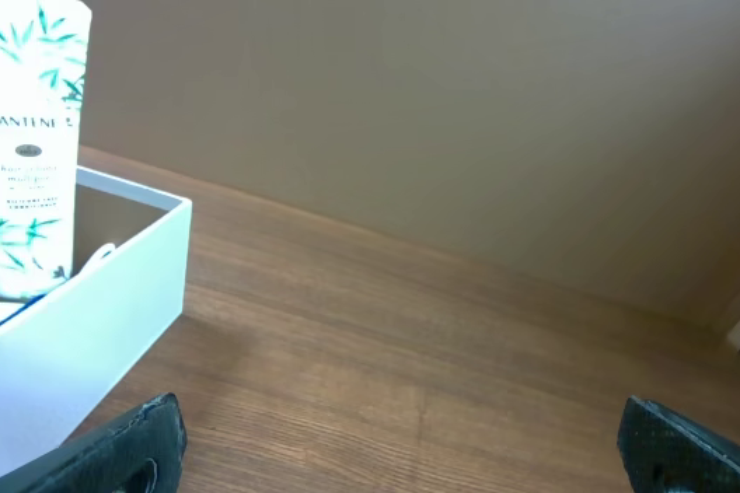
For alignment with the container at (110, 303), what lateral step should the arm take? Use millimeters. 171 mm to the left
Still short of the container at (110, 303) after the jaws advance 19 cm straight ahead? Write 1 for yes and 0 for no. 0
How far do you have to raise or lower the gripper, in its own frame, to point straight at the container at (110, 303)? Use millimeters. 60 mm down
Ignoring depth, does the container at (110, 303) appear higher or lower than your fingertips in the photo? higher
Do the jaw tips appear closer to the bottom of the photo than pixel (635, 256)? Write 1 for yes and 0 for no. 1
